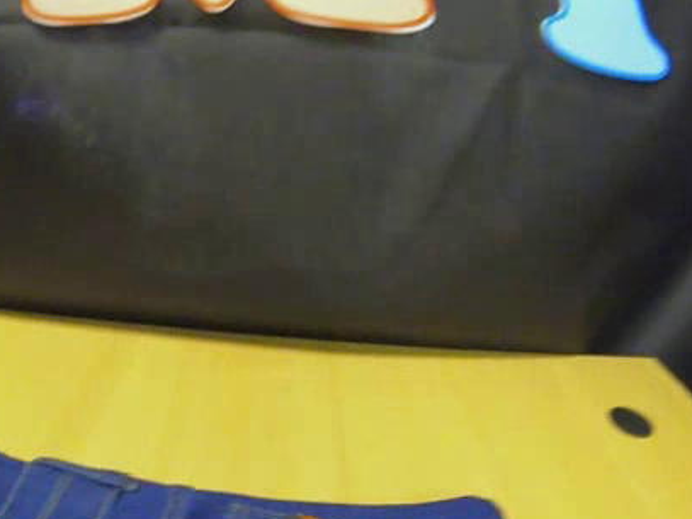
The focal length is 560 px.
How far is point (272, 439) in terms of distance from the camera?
38.9 centimetres

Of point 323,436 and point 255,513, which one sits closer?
point 255,513

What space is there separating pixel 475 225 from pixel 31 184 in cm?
41.9

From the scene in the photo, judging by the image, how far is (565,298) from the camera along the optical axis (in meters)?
0.57

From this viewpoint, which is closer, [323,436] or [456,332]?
[323,436]

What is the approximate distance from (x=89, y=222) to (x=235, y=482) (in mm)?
297

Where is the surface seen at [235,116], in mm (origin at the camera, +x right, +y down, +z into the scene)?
(-87, -138, 442)

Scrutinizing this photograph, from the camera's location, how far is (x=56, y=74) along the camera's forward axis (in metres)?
0.39

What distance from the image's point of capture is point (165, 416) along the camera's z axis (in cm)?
39.1

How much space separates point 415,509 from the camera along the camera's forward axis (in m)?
0.32

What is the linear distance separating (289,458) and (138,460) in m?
0.11

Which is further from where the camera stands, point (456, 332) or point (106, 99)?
point (456, 332)

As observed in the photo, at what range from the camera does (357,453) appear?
391mm

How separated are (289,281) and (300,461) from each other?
0.20 meters

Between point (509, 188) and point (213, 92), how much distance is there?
0.29 meters

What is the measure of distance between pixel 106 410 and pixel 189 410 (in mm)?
67

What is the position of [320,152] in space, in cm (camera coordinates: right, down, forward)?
(-1.8, -10.5, 46.8)

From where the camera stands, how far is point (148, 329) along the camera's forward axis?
518 millimetres

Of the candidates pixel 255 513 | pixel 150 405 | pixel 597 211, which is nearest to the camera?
pixel 255 513

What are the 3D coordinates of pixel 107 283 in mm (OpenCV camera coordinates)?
(-229, 25, 489)

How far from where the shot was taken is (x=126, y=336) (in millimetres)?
499

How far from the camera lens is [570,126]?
50.0 cm

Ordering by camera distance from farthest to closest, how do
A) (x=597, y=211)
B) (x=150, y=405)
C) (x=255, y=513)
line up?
(x=597, y=211), (x=150, y=405), (x=255, y=513)
